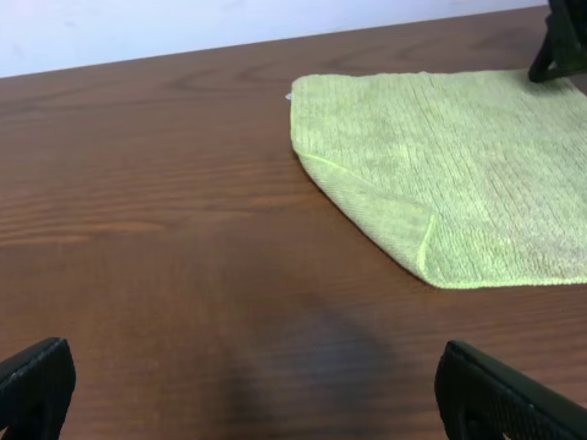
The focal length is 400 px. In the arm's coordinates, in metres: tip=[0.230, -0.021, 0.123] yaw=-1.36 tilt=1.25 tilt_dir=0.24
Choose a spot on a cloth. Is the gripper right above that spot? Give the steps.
Cloth: pixel (475, 164)
Going straight down, the gripper lands: below the image
Error right in the image: about 0.185 m
Error up in the image: about 0.238 m
Image right, in the arm's axes = (cos(yaw), sin(yaw)) = (cos(-1.36), sin(-1.36)) = (0.209, -0.978)
Image up, in the arm's axes = (-sin(yaw), cos(yaw)) = (0.978, 0.209)
Move = error right * image right + error up * image up = 0.185 * (0.209, -0.978) + 0.238 * (0.978, 0.209) = (0.271, -0.131) m
Target = tip + move = (0.230, -0.021) + (0.271, -0.131) = (0.501, -0.152) m
Distance to move = sqrt(0.271^2 + (-0.131)^2) = 0.301 m
Lined up (within 0.02 m)? 0.301 >= 0.02, so no
